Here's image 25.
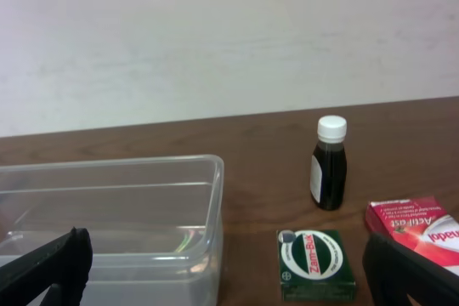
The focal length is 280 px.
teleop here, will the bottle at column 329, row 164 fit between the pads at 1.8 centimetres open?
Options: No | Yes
No
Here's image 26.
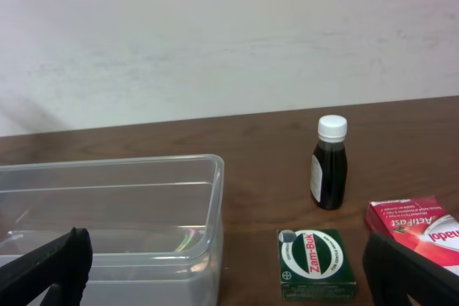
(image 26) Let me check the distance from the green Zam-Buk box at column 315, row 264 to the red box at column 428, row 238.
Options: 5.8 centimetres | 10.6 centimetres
10.6 centimetres
